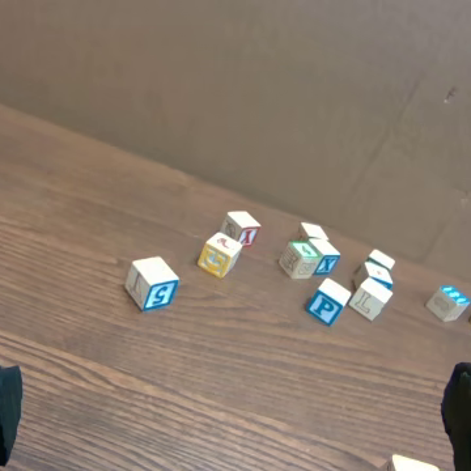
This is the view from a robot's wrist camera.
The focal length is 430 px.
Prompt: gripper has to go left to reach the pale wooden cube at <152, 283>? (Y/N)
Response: Y

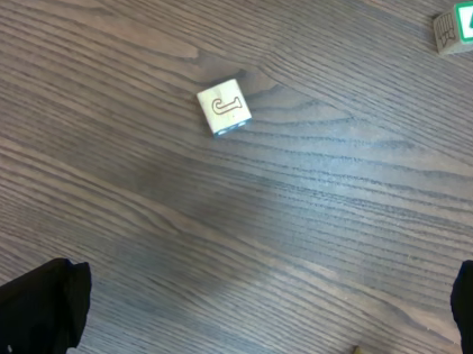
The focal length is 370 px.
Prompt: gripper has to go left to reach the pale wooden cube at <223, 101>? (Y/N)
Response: Y

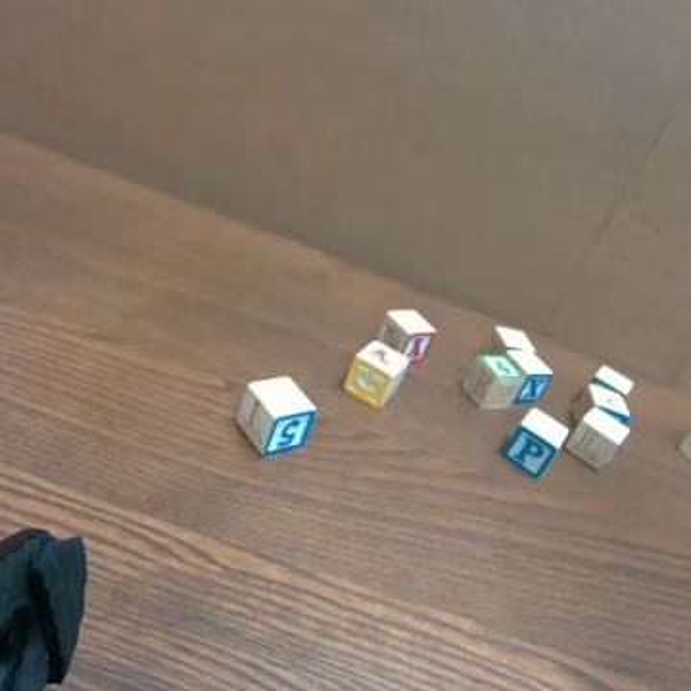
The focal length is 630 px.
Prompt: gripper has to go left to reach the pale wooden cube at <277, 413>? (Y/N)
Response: Y

